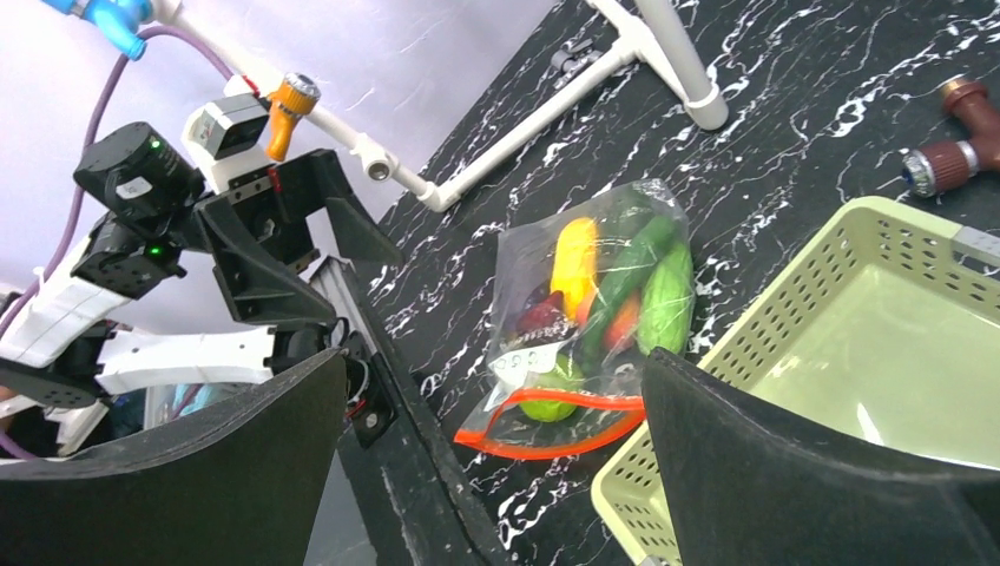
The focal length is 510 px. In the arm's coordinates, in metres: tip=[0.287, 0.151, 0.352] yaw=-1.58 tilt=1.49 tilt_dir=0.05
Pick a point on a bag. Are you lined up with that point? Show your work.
Bag: at (592, 288)
Going straight down, the gripper lands at: (765, 517)
Offset right in the picture ≈ -0.084 m
Offset up in the picture ≈ 0.204 m
Picture right, in the arm's axes = (cos(yaw), sin(yaw)) = (cos(-1.58), sin(-1.58)) = (-0.009, -1.000)
Picture up, in the arm's axes = (-sin(yaw), cos(yaw)) = (1.000, -0.009)
Move = offset right * picture right + offset up * picture up = -0.084 * (-0.009, -1.000) + 0.204 * (1.000, -0.009) = (0.205, 0.082) m
New position = tip + move = (0.287, 0.151) + (0.205, 0.082) = (0.492, 0.233) m
Length of the move = sqrt(0.205^2 + 0.082^2) = 0.221 m
Lined up (within 0.02 m)? 0.221 >= 0.02, so no
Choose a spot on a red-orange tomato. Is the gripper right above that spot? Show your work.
Red-orange tomato: at (619, 333)
Going straight down, the gripper lands at: (765, 517)
Offset right in the picture ≈ -0.064 m
Offset up in the picture ≈ 0.147 m
Picture right, in the arm's axes = (cos(yaw), sin(yaw)) = (cos(-1.58), sin(-1.58)) = (-0.009, -1.000)
Picture up, in the arm's axes = (-sin(yaw), cos(yaw)) = (1.000, -0.009)
Move = offset right * picture right + offset up * picture up = -0.064 * (-0.009, -1.000) + 0.147 * (1.000, -0.009) = (0.148, 0.063) m
New position = tip + move = (0.287, 0.151) + (0.148, 0.063) = (0.435, 0.214) m
Length of the move = sqrt(0.148^2 + 0.063^2) = 0.161 m
Lined up (within 0.02 m)? 0.161 >= 0.02, so no
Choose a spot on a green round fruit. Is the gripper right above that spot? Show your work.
Green round fruit: at (546, 412)
Going straight down, the gripper lands at: (765, 517)
Offset right in the picture ≈ -0.155 m
Offset up in the picture ≈ 0.104 m
Picture right, in the arm's axes = (cos(yaw), sin(yaw)) = (cos(-1.58), sin(-1.58)) = (-0.009, -1.000)
Picture up, in the arm's axes = (-sin(yaw), cos(yaw)) = (1.000, -0.009)
Move = offset right * picture right + offset up * picture up = -0.155 * (-0.009, -1.000) + 0.104 * (1.000, -0.009) = (0.105, 0.154) m
New position = tip + move = (0.287, 0.151) + (0.105, 0.154) = (0.392, 0.305) m
Length of the move = sqrt(0.105^2 + 0.154^2) = 0.186 m
Lined up (within 0.02 m)? 0.186 >= 0.02, so no
